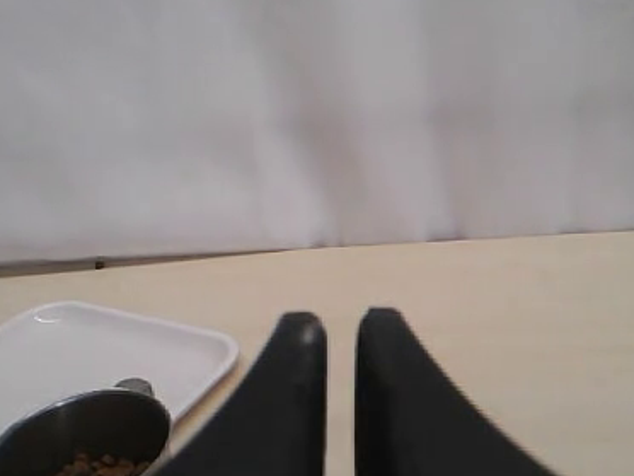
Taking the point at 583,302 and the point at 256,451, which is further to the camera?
the point at 583,302

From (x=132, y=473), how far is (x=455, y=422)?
343 millimetres

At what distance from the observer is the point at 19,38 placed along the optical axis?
0.573 m

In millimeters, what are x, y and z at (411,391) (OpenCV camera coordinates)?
(10, 16, 92)

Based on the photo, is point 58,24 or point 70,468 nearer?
point 70,468

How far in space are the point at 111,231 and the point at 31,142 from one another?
90mm

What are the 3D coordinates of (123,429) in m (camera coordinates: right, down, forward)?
(-0.093, 0.091, 0.410)

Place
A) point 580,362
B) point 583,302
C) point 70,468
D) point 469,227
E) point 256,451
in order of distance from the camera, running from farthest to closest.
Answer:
point 469,227 > point 583,302 > point 580,362 > point 70,468 > point 256,451

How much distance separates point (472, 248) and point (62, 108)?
33.0 centimetres

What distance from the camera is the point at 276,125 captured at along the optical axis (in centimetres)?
61.8

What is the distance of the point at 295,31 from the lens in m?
0.585

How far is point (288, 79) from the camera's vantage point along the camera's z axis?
1.974ft

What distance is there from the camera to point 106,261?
672 millimetres

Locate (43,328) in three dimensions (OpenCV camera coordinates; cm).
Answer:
(-19.0, 6.2, 59.0)

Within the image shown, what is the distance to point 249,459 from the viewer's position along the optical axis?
0.077 metres

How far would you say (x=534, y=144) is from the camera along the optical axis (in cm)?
63.8

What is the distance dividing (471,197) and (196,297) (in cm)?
22.5

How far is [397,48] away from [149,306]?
0.258m

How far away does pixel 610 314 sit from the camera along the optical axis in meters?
0.568

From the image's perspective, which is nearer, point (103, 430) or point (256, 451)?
point (256, 451)

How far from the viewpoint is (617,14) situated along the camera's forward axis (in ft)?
1.941

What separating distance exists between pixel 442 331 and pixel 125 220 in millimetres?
257

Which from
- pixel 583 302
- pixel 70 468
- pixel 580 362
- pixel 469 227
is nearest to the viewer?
pixel 70 468
